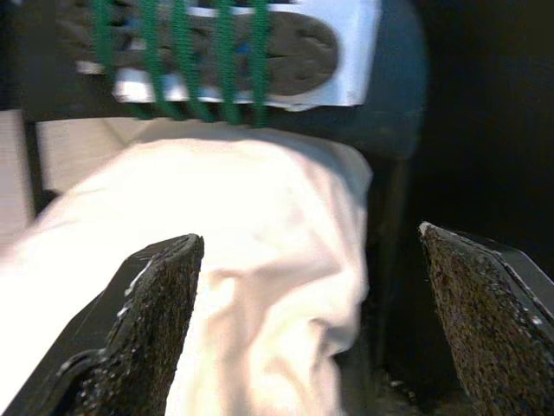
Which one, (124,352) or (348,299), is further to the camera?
(348,299)

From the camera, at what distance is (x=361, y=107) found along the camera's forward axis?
1.259ft

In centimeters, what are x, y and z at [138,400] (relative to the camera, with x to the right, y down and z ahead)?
(-2.7, 3.7, 6.6)

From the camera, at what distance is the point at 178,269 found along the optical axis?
0.086m

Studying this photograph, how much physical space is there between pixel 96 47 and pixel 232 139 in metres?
0.165

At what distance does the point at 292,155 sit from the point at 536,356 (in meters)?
0.363

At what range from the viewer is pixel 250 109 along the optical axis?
0.376 metres

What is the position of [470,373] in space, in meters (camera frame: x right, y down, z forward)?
(0.043, 0.038, 0.080)

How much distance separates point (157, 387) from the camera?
0.244ft

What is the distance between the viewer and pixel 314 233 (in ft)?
1.186

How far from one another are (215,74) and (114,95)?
131 mm

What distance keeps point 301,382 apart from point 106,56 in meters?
0.352

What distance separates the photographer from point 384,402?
839 millimetres

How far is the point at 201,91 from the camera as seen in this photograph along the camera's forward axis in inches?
14.16

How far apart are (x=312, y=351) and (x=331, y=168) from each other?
23.6 cm

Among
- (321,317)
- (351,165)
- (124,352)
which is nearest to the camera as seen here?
(124,352)

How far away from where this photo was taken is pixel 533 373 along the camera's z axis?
61mm

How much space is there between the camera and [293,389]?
10.51 inches

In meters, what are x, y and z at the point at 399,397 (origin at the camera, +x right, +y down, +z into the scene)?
(0.292, 0.466, 0.857)

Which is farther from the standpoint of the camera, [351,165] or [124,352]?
[351,165]

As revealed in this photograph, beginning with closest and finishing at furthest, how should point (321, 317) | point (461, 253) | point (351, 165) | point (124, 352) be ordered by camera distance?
point (124, 352) < point (461, 253) < point (321, 317) < point (351, 165)

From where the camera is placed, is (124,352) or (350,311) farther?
(350,311)
